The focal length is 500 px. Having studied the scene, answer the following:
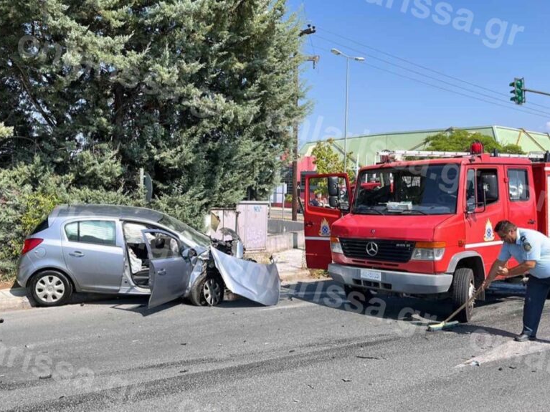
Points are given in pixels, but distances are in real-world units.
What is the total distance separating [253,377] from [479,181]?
4.57 metres

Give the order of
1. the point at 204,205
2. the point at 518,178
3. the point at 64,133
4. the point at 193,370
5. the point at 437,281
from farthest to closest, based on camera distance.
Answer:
the point at 204,205 → the point at 64,133 → the point at 518,178 → the point at 437,281 → the point at 193,370

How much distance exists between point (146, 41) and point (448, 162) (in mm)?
6953

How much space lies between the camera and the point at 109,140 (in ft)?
36.3

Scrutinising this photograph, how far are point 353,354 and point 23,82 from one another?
8.73m

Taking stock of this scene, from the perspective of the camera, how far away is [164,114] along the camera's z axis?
1186 cm

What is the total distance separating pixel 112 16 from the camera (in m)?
10.2

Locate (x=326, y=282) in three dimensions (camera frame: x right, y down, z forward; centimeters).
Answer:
(110, 165, 1084)

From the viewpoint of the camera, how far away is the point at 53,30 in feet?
30.3

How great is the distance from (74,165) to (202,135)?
3017mm

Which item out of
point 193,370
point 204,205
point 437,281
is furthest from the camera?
point 204,205

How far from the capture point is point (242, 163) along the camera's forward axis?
12786mm

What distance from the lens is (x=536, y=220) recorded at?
8.32 meters

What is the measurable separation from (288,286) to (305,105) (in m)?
6.05

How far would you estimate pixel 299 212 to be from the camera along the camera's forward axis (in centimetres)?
4039

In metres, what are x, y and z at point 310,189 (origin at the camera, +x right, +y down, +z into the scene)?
(0.68, -0.32, 9.81)

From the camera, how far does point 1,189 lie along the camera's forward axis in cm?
941

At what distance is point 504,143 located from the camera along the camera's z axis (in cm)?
5392

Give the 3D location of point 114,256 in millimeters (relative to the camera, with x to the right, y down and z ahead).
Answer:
(-2519, 799, 7718)

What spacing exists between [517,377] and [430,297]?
193 cm

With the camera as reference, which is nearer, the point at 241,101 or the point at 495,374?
the point at 495,374

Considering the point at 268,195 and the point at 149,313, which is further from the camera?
the point at 268,195

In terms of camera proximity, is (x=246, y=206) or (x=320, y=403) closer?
(x=320, y=403)
